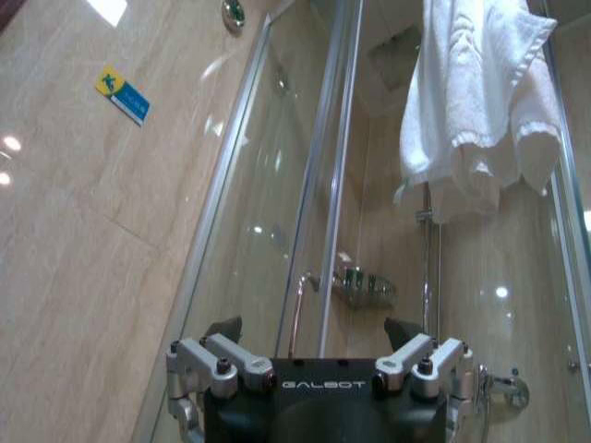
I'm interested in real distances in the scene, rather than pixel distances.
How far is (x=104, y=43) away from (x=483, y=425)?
4.544 feet

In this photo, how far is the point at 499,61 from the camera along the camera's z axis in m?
0.476

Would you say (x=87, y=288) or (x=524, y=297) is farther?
(x=524, y=297)

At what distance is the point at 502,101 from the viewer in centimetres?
46.5

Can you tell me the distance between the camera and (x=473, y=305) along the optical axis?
111.7 centimetres

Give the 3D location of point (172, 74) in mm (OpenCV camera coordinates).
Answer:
(-363, -331, 875)

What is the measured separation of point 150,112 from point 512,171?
833 millimetres

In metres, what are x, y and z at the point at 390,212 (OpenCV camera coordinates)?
(0.472, -0.046, 1.501)

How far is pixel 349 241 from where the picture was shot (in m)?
1.517

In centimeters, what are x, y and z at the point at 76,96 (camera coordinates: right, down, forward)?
(-50.7, -22.2, 68.8)

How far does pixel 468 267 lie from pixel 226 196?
0.951 m

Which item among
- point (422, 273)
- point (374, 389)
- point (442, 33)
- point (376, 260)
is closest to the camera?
point (374, 389)

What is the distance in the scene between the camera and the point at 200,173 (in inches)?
35.80

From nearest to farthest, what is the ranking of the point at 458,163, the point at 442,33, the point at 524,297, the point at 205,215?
the point at 458,163 → the point at 442,33 → the point at 205,215 → the point at 524,297

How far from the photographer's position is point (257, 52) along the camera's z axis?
1112 millimetres

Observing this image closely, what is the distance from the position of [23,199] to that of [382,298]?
123.6 centimetres

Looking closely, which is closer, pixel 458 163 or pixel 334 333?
pixel 458 163

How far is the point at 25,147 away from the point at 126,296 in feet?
1.005

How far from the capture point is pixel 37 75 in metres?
0.641

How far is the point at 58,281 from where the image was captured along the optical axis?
62.7cm

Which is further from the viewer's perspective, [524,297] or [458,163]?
[524,297]

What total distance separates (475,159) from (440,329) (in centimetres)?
81.4

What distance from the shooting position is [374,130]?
5.796ft
